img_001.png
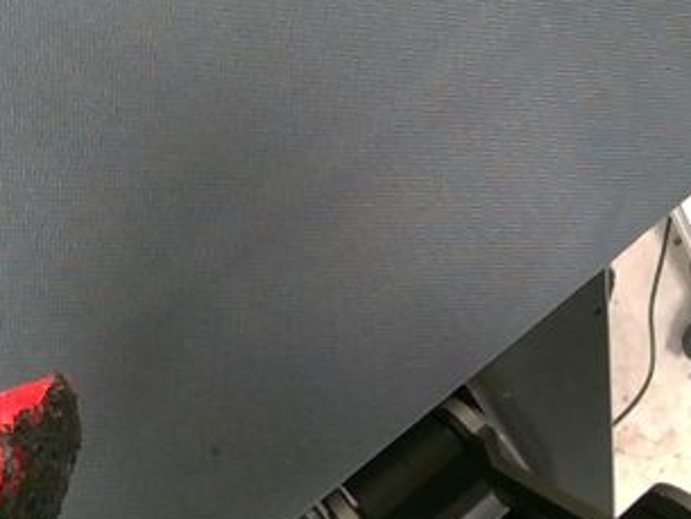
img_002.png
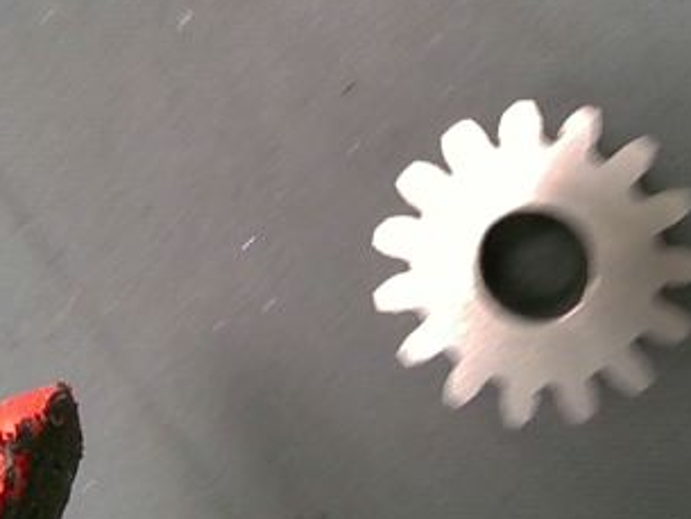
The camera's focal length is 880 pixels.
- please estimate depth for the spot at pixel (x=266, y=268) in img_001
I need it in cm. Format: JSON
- {"result_cm": 19.1}
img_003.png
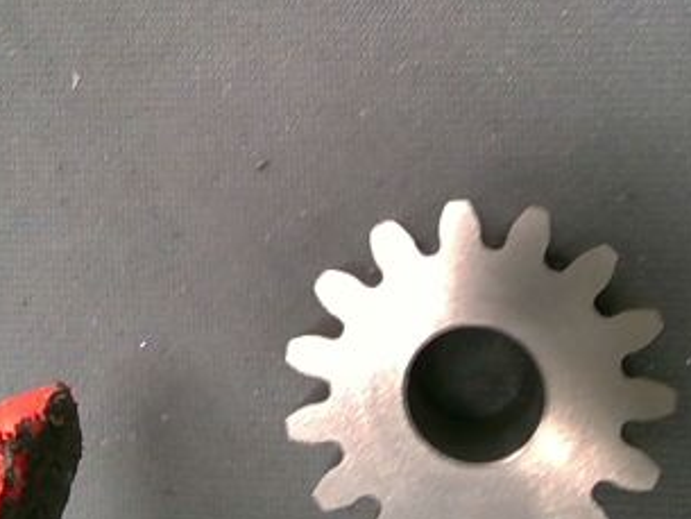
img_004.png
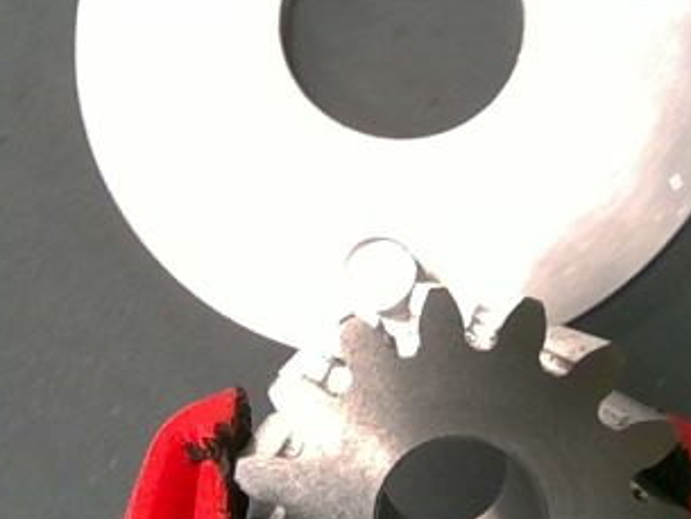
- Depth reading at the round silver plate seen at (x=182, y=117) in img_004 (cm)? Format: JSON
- {"result_cm": 17.4}
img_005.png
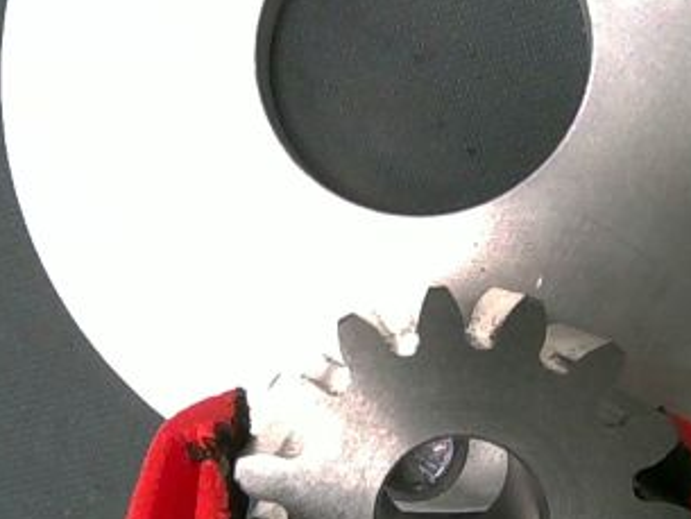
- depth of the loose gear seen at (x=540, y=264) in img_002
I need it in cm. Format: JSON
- {"result_cm": 13.1}
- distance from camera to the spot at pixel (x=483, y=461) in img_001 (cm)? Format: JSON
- {"result_cm": 77.2}
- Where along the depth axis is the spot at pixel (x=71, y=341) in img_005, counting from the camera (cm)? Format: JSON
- {"result_cm": 14.1}
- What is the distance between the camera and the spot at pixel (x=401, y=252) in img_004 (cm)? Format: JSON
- {"result_cm": 16.7}
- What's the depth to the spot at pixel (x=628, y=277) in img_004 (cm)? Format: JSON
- {"result_cm": 16.2}
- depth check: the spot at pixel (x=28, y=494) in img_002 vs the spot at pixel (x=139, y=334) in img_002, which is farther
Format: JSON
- {"result": "spot at pixel (x=139, y=334) in img_002"}
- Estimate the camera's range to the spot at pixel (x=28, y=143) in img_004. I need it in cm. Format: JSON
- {"result_cm": 18.5}
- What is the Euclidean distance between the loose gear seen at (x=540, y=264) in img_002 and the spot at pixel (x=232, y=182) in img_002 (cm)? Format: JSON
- {"result_cm": 4.9}
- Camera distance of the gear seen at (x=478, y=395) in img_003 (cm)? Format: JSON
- {"result_cm": 11.5}
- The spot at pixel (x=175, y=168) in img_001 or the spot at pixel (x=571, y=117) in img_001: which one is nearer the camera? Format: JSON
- {"result": "spot at pixel (x=175, y=168) in img_001"}
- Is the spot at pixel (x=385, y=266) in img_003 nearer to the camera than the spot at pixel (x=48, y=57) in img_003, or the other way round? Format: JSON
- {"result": "spot at pixel (x=385, y=266) in img_003"}
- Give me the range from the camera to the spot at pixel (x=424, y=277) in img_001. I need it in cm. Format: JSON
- {"result_cm": 20.4}
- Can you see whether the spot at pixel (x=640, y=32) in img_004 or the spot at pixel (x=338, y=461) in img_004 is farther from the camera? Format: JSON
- {"result": "spot at pixel (x=640, y=32) in img_004"}
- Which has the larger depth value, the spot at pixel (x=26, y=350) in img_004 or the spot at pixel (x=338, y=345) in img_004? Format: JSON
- {"result": "spot at pixel (x=26, y=350) in img_004"}
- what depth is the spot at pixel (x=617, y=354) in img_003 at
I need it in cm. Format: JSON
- {"result_cm": 9.3}
